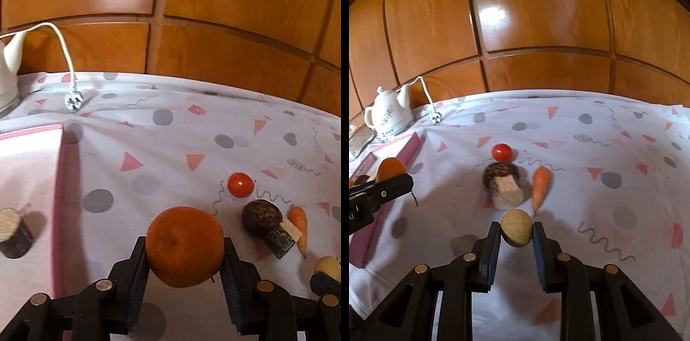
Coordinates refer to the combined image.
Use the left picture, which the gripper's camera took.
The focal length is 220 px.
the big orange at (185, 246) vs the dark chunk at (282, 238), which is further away dark chunk
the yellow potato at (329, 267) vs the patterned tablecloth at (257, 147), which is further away patterned tablecloth
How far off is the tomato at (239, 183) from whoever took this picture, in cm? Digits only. 23.9
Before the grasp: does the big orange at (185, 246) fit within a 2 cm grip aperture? no
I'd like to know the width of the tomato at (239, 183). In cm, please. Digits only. 3.1
